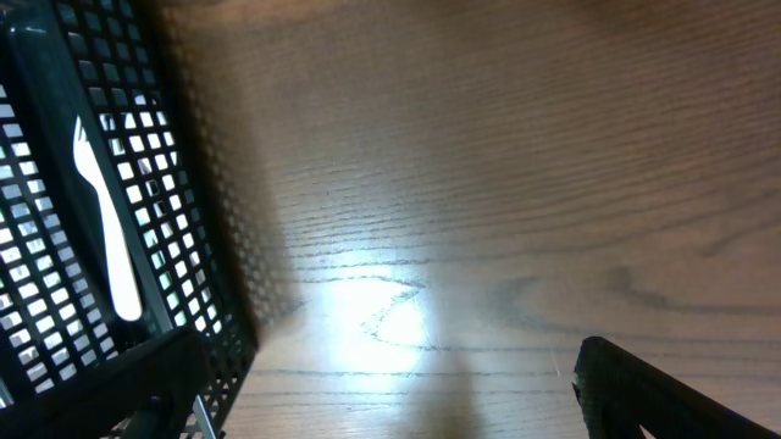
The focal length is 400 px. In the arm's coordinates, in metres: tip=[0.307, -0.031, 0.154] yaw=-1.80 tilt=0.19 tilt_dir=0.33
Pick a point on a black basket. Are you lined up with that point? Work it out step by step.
Black basket: at (82, 73)
Going straight down, the gripper lands at: (414, 203)
Offset right in the image ≈ -0.147 m
Offset up in the image ≈ 0.075 m
Image right, in the arm's axes = (cos(yaw), sin(yaw)) = (cos(-1.80), sin(-1.80)) = (-0.227, -0.974)
Image up, in the arm's axes = (-sin(yaw), cos(yaw)) = (0.974, -0.227)
Move = offset right * image right + offset up * image up = -0.147 * (-0.227, -0.974) + 0.075 * (0.974, -0.227) = (0.106, 0.126) m
Target = tip + move = (0.307, -0.031) + (0.106, 0.126) = (0.413, 0.095) m
Length of the move = sqrt(0.106^2 + 0.126^2) = 0.165 m
Lined up (within 0.02 m)? 0.165 >= 0.02, so no
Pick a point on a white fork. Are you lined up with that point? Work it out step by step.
White fork: at (126, 299)
Going straight down, the gripper lands at: (414, 203)
Offset right in the image ≈ -0.214 m
Offset up in the image ≈ -0.079 m
Image right, in the arm's axes = (cos(yaw), sin(yaw)) = (cos(-1.80), sin(-1.80)) = (-0.227, -0.974)
Image up, in the arm's axes = (-sin(yaw), cos(yaw)) = (0.974, -0.227)
Move = offset right * image right + offset up * image up = -0.214 * (-0.227, -0.974) + (-0.079) * (0.974, -0.227) = (-0.028, 0.226) m
Target = tip + move = (0.307, -0.031) + (-0.028, 0.226) = (0.279, 0.195) m
Length of the move = sqrt((-0.028)^2 + 0.226^2) = 0.228 m
Lined up (within 0.02 m)? 0.228 >= 0.02, so no
